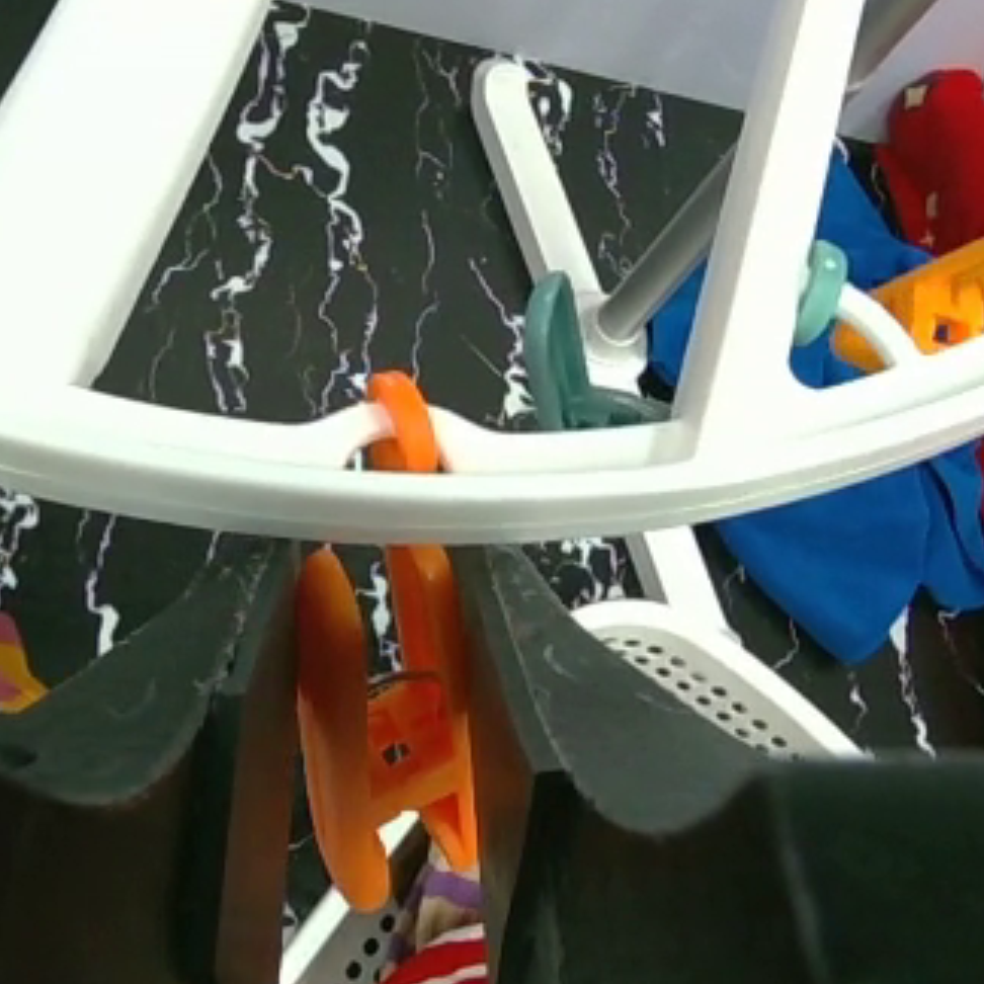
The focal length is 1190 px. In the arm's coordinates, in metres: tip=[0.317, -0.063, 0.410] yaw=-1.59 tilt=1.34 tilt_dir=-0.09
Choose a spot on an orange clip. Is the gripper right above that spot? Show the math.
Orange clip: pixel (387, 751)
Where the gripper would land: (393, 550)
Gap right in the picture ≈ 0.000 m
Gap up in the picture ≈ -0.024 m
Picture right, in the arm's axes = (cos(yaw), sin(yaw)) = (cos(-1.59), sin(-1.59)) = (-0.019, -1.000)
Picture up, in the arm's axes = (-sin(yaw), cos(yaw)) = (1.000, -0.019)
Move = gap right · picture right + gap up · picture up = 0.000 · (-0.019, -1.000) + (-0.024) · (1.000, -0.019) = (-0.024, 0.000) m
Goal = tip + move = (0.317, -0.063) + (-0.024, 0.000) = (0.293, -0.063) m
Distance to move = √((-0.024)² + 0.000²) = 0.024 m
Lined up (within 0.02 m)? 0.024 ≥ 0.02, so no
